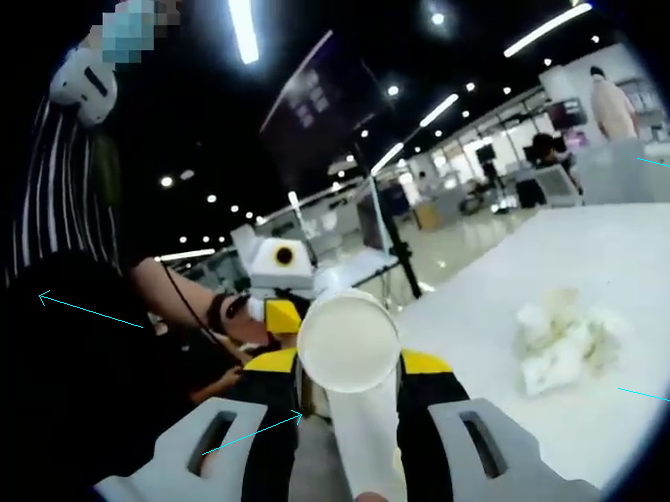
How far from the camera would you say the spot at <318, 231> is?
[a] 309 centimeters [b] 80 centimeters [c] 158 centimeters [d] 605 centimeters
[d]
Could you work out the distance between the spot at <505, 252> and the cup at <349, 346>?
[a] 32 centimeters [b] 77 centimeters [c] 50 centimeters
[b]
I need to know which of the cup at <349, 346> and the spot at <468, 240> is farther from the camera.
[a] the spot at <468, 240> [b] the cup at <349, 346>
[a]
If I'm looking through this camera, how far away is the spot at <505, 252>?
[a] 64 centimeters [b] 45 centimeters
[a]
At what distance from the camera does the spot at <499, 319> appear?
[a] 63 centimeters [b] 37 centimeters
[b]
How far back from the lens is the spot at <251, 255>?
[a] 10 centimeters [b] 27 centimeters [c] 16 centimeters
[b]
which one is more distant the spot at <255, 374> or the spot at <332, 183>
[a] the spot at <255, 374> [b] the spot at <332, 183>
[b]
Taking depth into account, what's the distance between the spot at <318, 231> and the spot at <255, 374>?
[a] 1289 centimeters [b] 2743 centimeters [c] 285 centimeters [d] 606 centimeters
[d]
